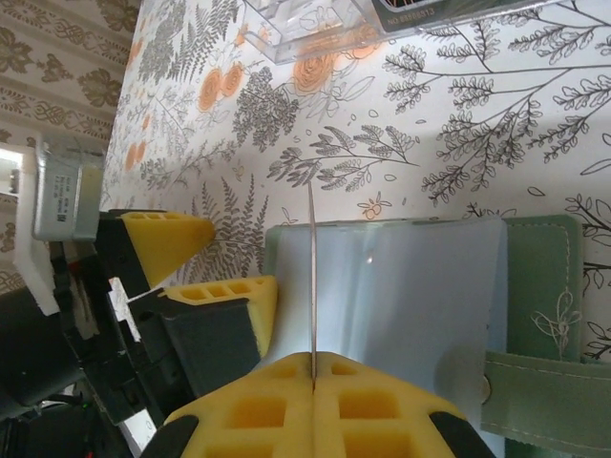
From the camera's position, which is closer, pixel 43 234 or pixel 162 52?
pixel 43 234

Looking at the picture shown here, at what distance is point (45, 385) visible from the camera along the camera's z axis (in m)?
0.17

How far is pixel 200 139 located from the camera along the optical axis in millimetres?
335

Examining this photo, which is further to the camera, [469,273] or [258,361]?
[258,361]

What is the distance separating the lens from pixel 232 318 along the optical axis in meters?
0.17

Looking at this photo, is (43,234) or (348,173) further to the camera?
(348,173)

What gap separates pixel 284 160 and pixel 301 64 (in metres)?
0.06

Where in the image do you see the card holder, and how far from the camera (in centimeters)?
(538,278), 11.6 centimeters

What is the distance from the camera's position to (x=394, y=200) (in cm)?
16.5

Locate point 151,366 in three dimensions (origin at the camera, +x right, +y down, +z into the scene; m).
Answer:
(-0.066, 0.058, 0.156)

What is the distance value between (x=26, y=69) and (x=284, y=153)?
0.59m

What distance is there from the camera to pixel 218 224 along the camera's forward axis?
0.28 metres

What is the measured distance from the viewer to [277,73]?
0.26m

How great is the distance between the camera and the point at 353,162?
18.8cm

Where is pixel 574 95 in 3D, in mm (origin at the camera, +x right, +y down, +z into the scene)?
(86, -43, 120)

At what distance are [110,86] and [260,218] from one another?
586 mm

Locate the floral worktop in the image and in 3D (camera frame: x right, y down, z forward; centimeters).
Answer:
(496, 115), at (7.0, -4.2, 13.8)

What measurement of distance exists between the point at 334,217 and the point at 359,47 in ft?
0.31

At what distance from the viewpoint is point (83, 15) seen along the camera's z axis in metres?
0.63

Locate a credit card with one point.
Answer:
[313, 279]
